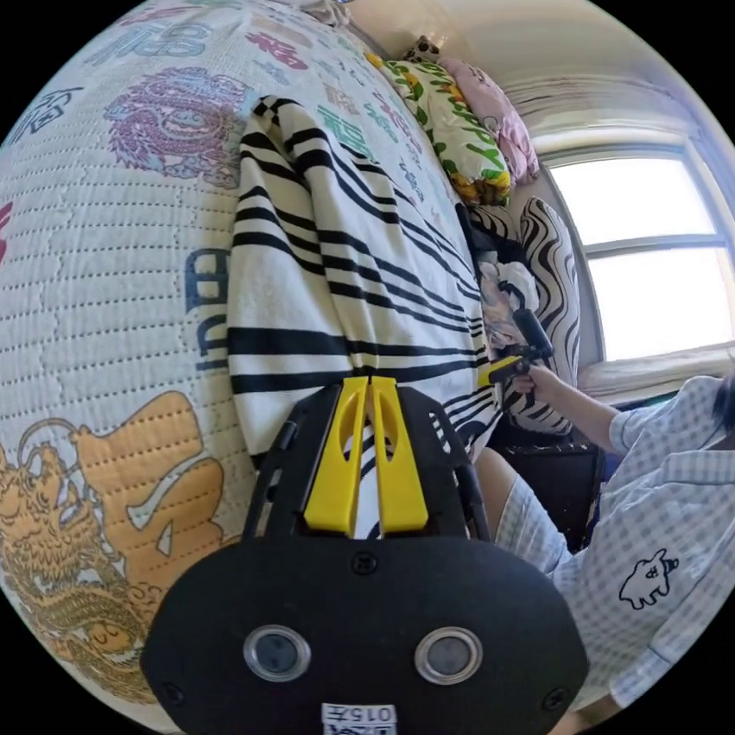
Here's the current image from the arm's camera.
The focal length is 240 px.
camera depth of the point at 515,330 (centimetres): 64.7
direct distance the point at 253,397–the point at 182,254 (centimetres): 8.0
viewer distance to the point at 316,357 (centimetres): 13.4
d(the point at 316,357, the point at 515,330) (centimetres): 70.5
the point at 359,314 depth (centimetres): 15.2
